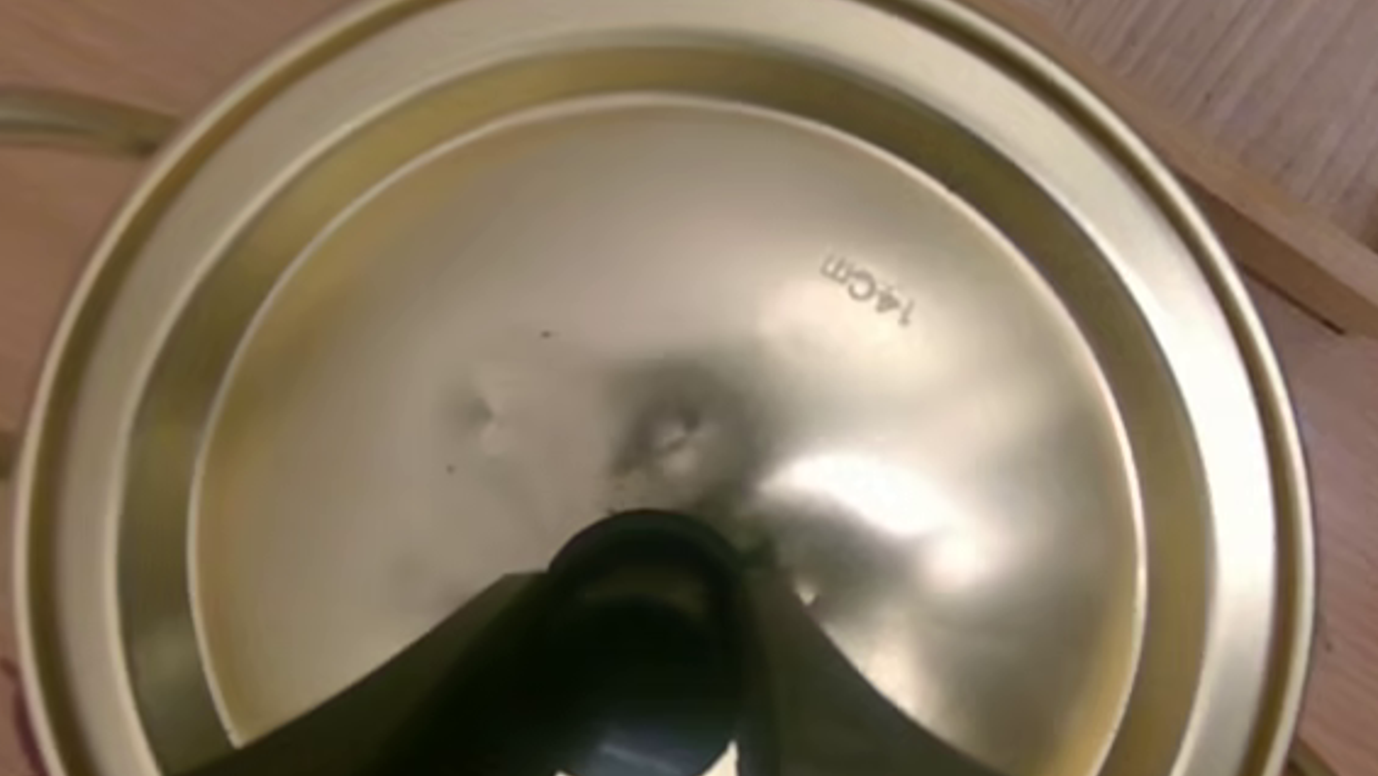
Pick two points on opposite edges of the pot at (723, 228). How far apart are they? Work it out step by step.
Actual size: about 16.7 cm
Edges: (59, 325), (1309, 494)
Size in the image = sqrt((1309 - 59)^2 + (494 - 325)^2) = 1261 px
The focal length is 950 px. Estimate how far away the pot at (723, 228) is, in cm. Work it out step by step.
Distance = focal length * actual size / size in the image = 950 * 16.7 / 1261 = 12.6 cm
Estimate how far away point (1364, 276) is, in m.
0.177
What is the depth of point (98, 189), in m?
0.188
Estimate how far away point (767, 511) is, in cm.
13.6
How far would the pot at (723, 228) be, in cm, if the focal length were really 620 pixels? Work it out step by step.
Distance = focal length * actual size / size in the image = 620 * 16.7 / 1261 = 8.2 cm
